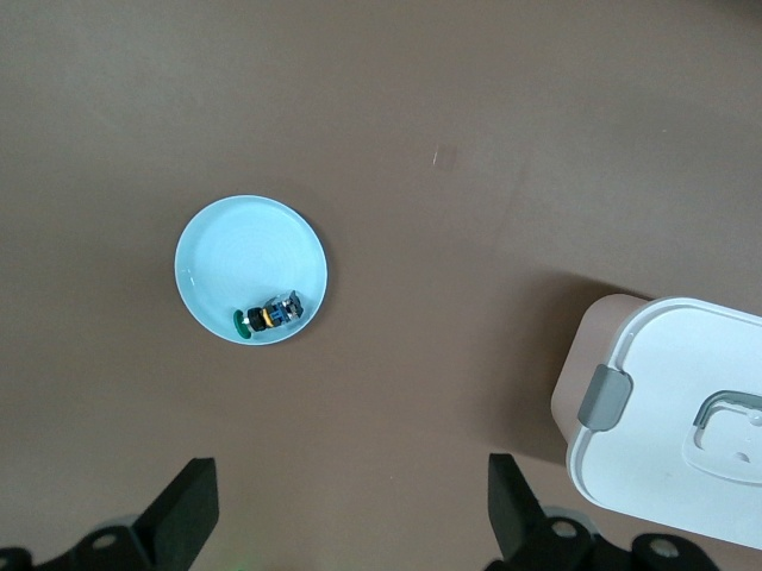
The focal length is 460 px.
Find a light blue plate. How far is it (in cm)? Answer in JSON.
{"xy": [237, 257], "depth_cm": 57.3}
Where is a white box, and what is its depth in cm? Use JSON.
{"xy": [679, 427], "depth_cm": 45.2}
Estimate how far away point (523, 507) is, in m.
0.116
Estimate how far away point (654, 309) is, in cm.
43.5
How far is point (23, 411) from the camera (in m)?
0.615
